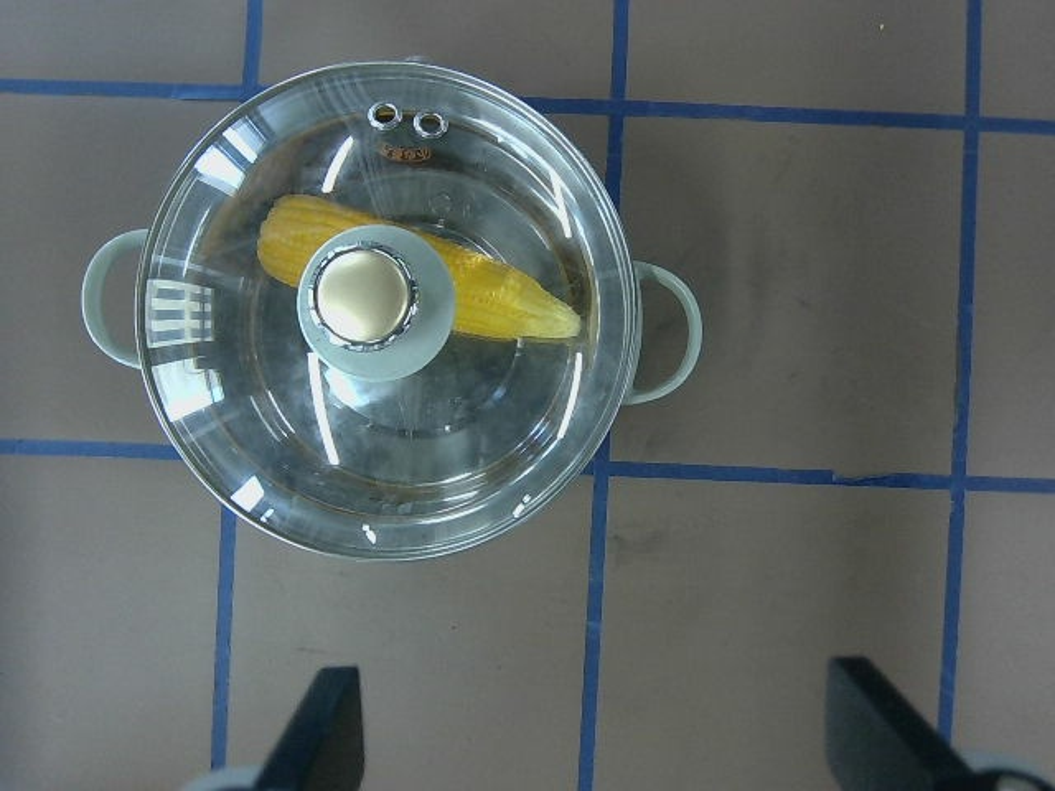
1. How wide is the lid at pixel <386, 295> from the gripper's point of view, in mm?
Looks like 244 mm.
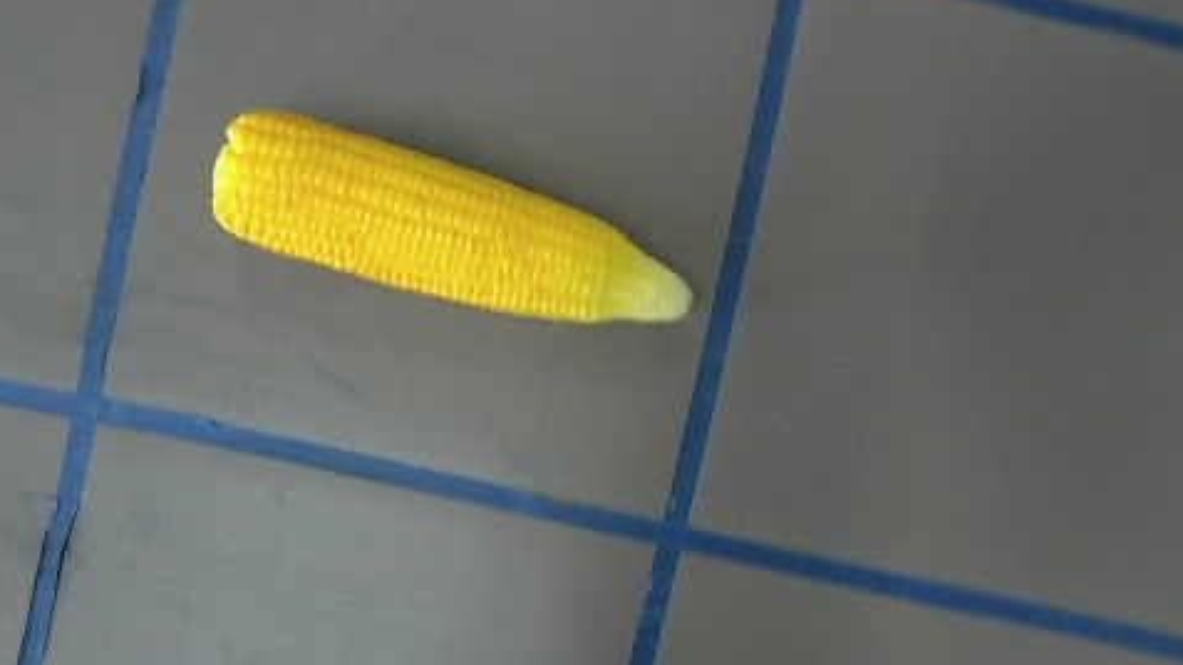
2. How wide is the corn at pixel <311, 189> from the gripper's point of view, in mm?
Looks like 49 mm.
